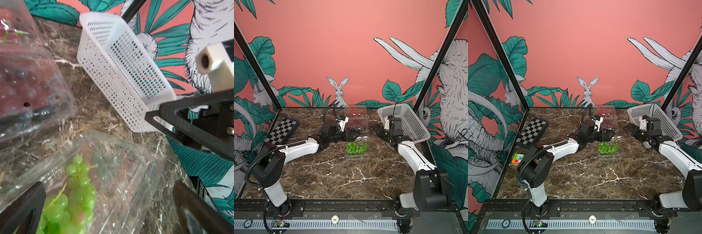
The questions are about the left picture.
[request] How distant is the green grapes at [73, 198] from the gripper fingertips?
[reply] 5.3 inches
